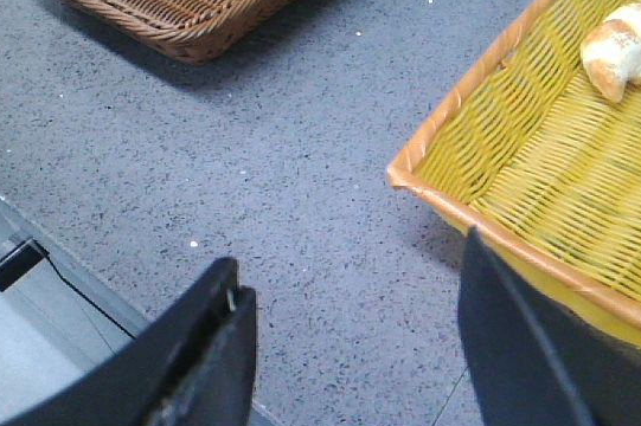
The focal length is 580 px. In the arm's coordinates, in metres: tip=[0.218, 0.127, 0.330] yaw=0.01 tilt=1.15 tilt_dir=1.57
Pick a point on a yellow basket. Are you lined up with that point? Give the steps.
Yellow basket: pixel (536, 186)
Going straight down, the gripper lands: below the image
Error right in the image ≈ 0.126 m
Error up in the image ≈ 0.191 m
Image right, in the arm's axes = (cos(yaw), sin(yaw)) = (cos(0.01), sin(0.01)) = (1.000, 0.010)
Image up, in the arm's axes = (-sin(yaw), cos(yaw)) = (-0.010, 1.000)
Move = error right * image right + error up * image up = 0.126 * (1.000, 0.010) + 0.191 * (-0.010, 1.000) = (0.124, 0.192) m
Target = tip + move = (0.218, 0.127) + (0.124, 0.192) = (0.342, 0.319) m
Length of the move = sqrt(0.124^2 + 0.192^2) = 0.229 m
Lined up (within 0.02 m)? 0.229 >= 0.02, so no
